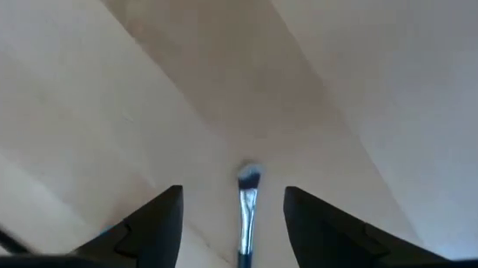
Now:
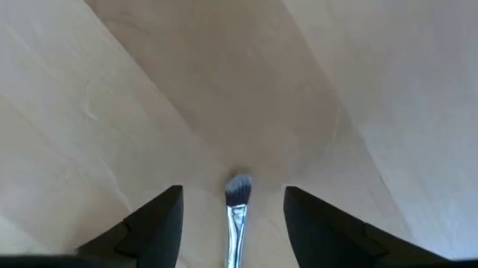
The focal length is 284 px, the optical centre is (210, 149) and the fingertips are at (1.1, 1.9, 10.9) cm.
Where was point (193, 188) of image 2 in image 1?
[210, 174]
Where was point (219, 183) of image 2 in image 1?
[232, 169]
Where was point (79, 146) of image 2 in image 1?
[116, 140]
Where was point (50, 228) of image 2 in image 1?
[93, 208]
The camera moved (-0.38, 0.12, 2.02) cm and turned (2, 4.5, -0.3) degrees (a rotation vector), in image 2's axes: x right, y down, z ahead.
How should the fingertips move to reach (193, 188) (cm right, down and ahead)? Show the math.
Match in image 1: (210, 174)
Lens distortion: small
Without the rotation = (210, 174) rotated by (-2, -4.5, 0.3) degrees = (187, 184)
Parallax in x = 187 - 193 = -6 px, too small to triangulate
Depth by eye ~ 11.6 cm
Right of the camera = (x - centre x) * depth / focal length = (193 - 210) * 11.6 / 284 = -0.7 cm
Down from the camera = (y - centre y) * depth / focal length = (188 - 149) * 11.6 / 284 = 1.6 cm
From the fingertips = (right, down, depth) - fingertips = (-0.7, 1.6, 11.6) - (1.1, 1.9, 10.9) = (-1.8, -0.3, 0.7) cm
Between the fingers? maybe
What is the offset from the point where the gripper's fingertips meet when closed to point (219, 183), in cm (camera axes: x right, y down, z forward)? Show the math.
Match in image 1: (232, 169)
Lens distortion: small
Without the rotation = (232, 169) rotated by (-2, -4.5, 0.3) degrees = (210, 179)
Parallax in x = 210 - 219 = -9 px, too small to triangulate
Depth by eye ~ 11.5 cm
Right of the camera = (x - centre x) * depth / focal length = (219 - 210) * 11.5 / 284 = 0.4 cm
Down from the camera = (y - centre y) * depth / focal length = (183 - 149) * 11.5 / 284 = 1.4 cm
From the fingertips = (right, down, depth) - fingertips = (0.4, 1.4, 11.5) - (1.1, 1.9, 10.9) = (-0.7, -0.5, 0.6) cm
Between the fingers? maybe
